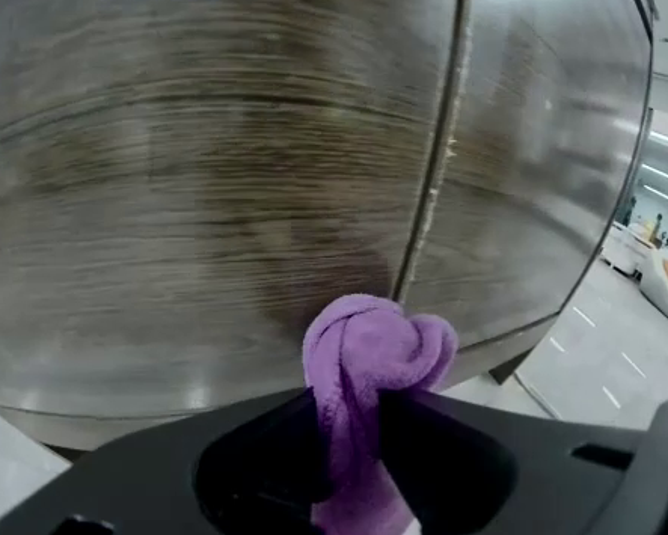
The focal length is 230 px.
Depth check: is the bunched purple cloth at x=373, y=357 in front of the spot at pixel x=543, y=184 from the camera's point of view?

yes

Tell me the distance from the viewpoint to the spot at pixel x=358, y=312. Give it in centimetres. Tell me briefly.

The spot at pixel x=358, y=312 sits 9.9 cm from the camera.

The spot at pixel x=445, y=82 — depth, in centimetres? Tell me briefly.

Along the camera's viewing axis, the spot at pixel x=445, y=82 is 7.9 cm out.

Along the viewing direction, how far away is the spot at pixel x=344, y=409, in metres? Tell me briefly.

The spot at pixel x=344, y=409 appears at a camera distance of 0.081 m.

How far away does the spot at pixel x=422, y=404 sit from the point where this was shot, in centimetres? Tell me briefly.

The spot at pixel x=422, y=404 sits 6.7 cm from the camera.

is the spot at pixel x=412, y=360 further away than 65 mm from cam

yes

